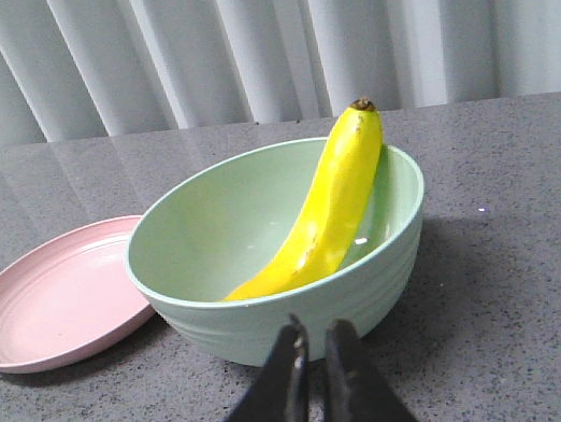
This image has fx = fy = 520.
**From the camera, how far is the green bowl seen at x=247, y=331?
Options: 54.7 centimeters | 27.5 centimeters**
27.5 centimeters

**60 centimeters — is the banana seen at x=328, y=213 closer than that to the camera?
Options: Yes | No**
Yes

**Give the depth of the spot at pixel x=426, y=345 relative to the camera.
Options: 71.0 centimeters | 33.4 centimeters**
33.4 centimeters

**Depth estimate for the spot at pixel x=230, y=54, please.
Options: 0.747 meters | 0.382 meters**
0.747 meters

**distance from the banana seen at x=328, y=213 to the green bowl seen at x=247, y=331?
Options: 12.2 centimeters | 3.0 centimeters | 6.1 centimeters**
12.2 centimeters

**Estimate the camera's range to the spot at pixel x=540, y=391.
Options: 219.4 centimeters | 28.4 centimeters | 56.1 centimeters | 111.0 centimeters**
28.4 centimeters

